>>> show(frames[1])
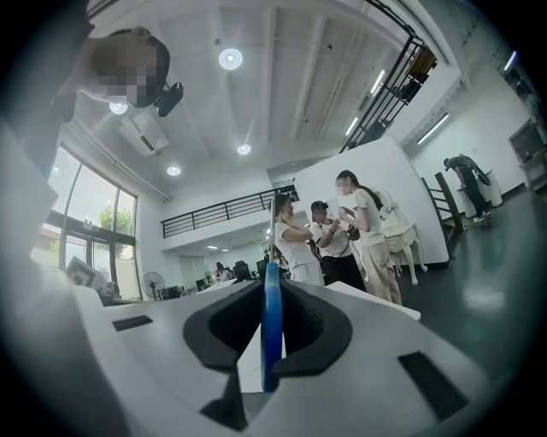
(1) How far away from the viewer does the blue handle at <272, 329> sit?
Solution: 0.2 ft
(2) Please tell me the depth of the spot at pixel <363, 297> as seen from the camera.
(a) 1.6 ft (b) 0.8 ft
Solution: a
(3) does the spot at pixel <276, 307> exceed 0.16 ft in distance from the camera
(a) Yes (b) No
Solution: a
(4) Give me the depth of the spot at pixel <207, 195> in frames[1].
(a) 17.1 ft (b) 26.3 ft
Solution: a
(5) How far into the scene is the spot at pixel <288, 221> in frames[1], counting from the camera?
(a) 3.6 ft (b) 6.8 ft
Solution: a
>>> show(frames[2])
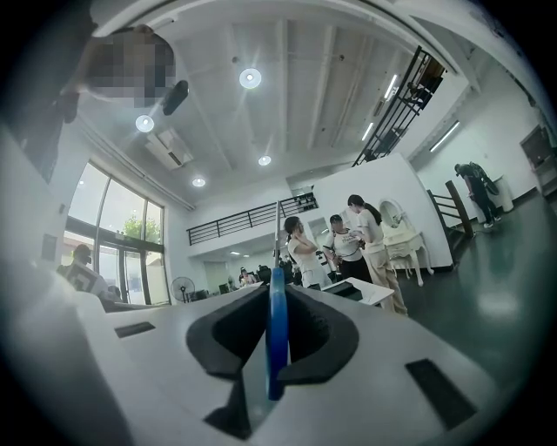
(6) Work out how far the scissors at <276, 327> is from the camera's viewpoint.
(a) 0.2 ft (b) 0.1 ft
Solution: a
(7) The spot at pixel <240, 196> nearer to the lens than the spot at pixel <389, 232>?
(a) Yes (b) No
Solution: b
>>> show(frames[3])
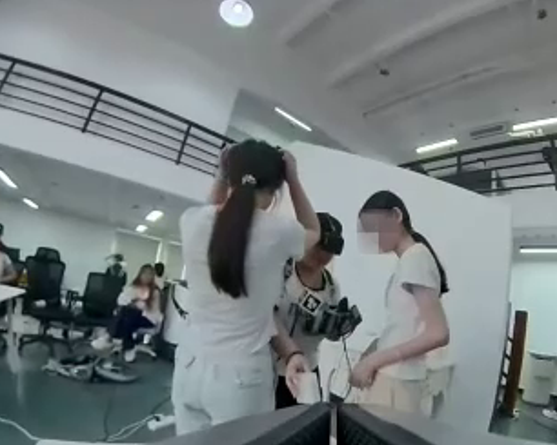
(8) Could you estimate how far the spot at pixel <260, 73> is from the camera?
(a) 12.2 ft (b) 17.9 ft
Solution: b
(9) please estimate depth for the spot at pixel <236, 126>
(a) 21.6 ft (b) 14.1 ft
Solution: a
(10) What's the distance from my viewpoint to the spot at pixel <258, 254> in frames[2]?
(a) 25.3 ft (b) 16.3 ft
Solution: a
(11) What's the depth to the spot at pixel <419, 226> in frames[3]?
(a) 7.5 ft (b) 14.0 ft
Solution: a
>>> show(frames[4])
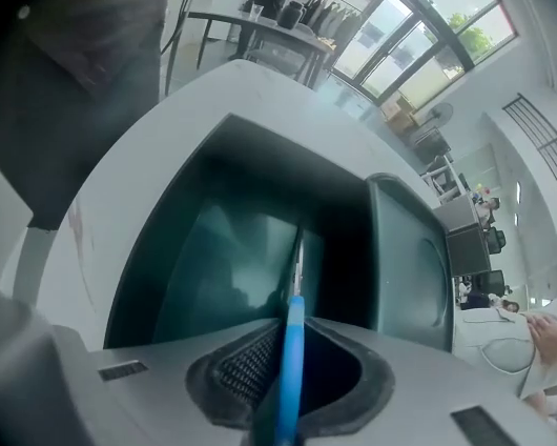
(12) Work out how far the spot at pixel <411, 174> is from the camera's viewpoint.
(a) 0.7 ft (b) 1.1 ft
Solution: b
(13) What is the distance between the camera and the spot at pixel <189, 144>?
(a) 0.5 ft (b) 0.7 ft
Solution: a
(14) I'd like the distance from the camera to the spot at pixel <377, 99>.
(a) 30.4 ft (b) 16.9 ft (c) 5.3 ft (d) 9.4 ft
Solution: d
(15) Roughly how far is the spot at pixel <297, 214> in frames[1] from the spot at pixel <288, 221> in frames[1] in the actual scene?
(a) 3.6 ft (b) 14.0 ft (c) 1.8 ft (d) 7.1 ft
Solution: b
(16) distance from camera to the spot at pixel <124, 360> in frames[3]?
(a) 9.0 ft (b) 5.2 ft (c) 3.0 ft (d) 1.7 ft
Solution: a
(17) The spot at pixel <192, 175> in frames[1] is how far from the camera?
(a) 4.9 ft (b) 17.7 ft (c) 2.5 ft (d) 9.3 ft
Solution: b
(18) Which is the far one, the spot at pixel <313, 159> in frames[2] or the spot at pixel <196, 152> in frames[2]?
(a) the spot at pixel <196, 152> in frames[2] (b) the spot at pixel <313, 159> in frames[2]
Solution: b
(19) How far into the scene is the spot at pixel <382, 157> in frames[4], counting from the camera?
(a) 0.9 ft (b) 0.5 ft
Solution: a
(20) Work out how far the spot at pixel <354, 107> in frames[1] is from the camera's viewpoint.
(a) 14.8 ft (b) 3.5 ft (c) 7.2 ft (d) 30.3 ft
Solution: a
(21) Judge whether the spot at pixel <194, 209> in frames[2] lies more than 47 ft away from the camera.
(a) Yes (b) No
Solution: b
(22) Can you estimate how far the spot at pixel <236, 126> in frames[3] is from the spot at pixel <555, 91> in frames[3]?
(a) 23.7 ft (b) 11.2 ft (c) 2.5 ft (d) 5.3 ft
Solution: a
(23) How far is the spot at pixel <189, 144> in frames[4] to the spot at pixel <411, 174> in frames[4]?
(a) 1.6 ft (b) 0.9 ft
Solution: a
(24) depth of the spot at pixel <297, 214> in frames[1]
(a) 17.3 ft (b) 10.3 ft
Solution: a
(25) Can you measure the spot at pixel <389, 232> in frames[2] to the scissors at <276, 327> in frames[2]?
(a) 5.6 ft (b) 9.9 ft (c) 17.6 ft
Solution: b
